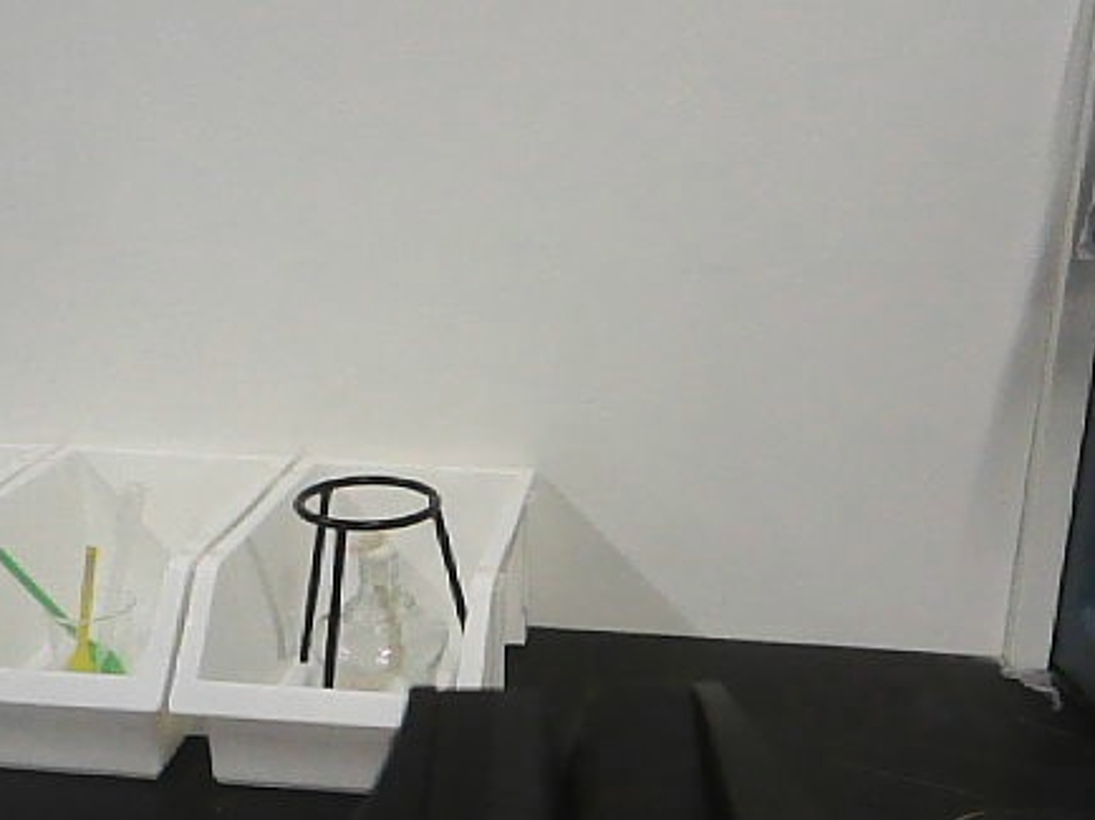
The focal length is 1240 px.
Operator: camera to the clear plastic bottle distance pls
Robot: 705 mm
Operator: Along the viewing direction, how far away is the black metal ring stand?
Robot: 738 mm
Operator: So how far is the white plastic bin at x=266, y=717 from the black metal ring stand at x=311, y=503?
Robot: 162 mm
